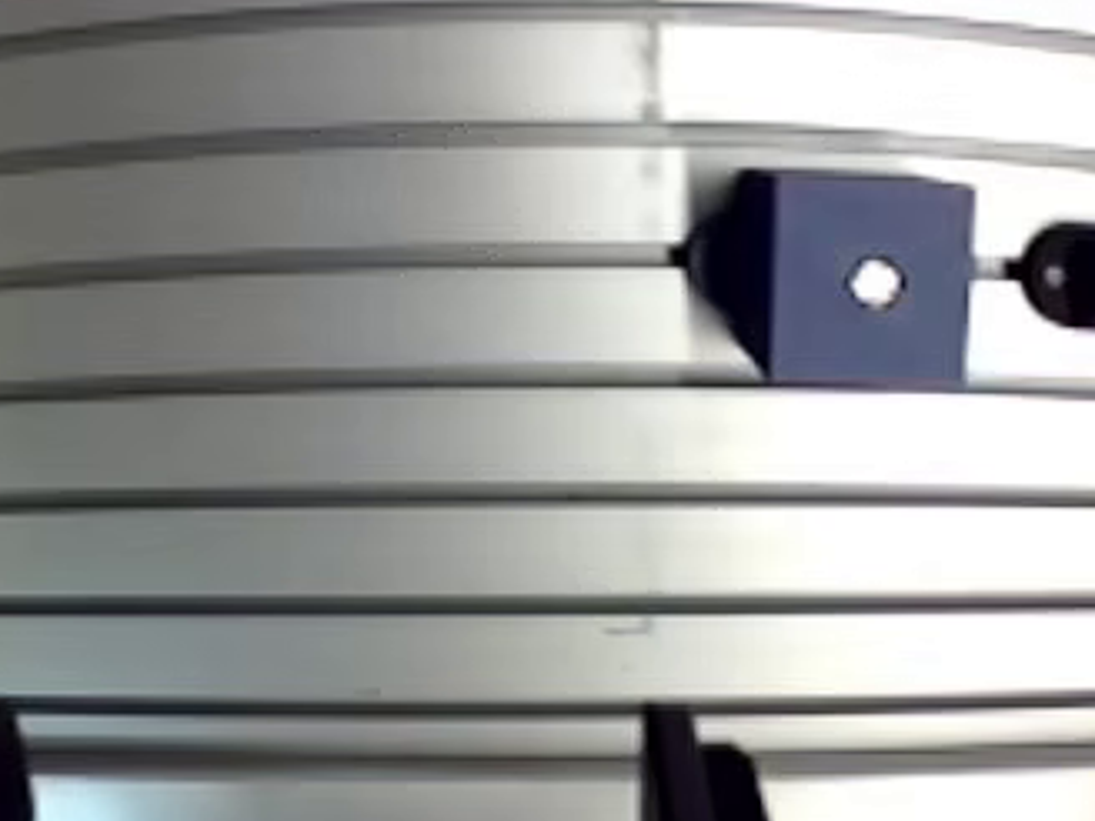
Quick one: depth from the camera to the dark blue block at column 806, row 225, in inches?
16.9
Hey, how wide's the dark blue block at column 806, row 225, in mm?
74
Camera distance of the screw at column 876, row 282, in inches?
17.2
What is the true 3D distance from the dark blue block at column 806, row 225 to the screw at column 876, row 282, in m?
0.033
